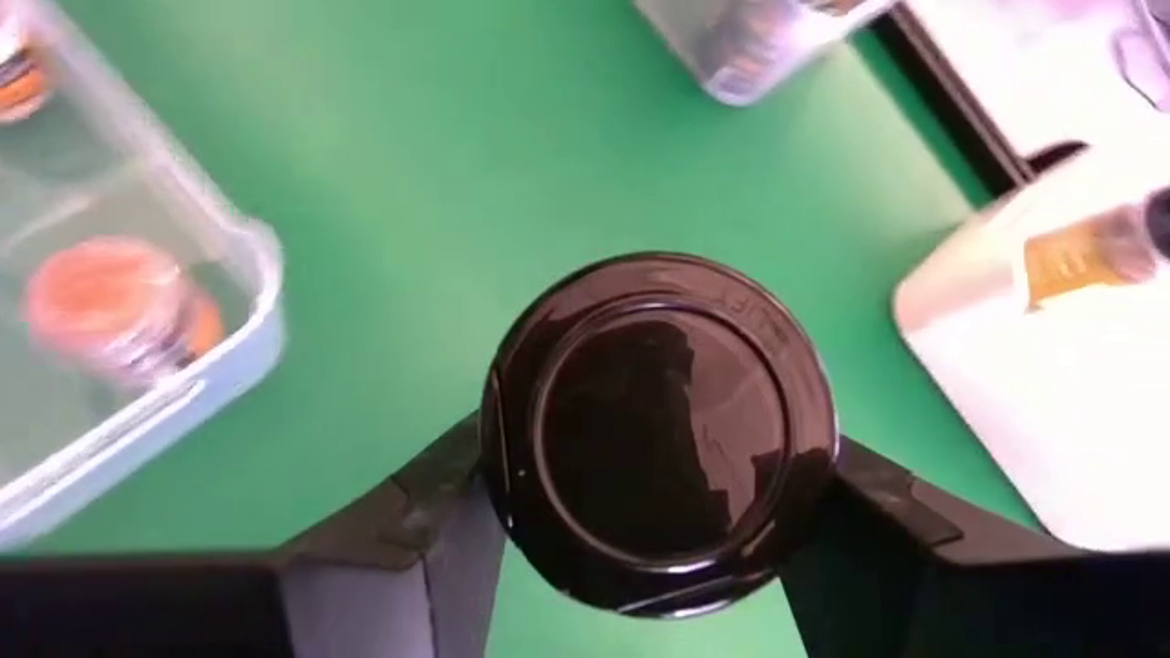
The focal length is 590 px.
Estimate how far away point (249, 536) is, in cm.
23.2
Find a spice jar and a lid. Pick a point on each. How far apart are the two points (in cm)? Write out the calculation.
Spice jar: at (119, 311), depth ≈ 18.1 cm
Lid: at (660, 430), depth ≈ 8.2 cm
Gap across the image ≈ 15.6 cm
Depth gap = 18.1 − 8.2 = 9.9 cm
Straight-line distance = √(gap across the image² + depth gap²) = √(15.6² + 9.9²) = 18.5 cm
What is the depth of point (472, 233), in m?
0.290
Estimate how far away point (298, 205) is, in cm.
27.0
